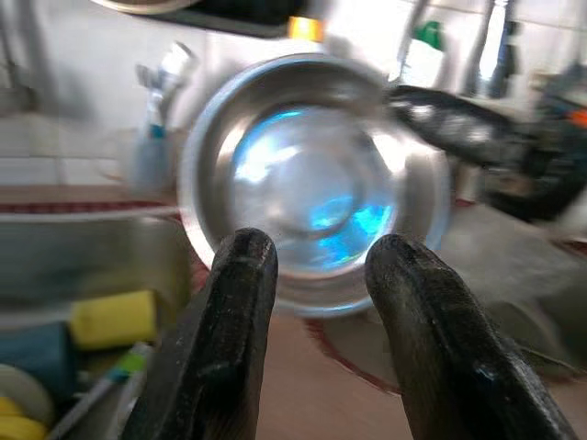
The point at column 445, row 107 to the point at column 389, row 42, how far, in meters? 0.391 m
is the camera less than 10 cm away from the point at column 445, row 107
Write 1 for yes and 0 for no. 0
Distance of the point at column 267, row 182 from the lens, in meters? 0.197 m
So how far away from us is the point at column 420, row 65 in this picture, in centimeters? 50.1 cm
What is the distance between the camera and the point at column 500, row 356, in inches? 2.3 in
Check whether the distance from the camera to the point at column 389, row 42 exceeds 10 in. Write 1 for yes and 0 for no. 1
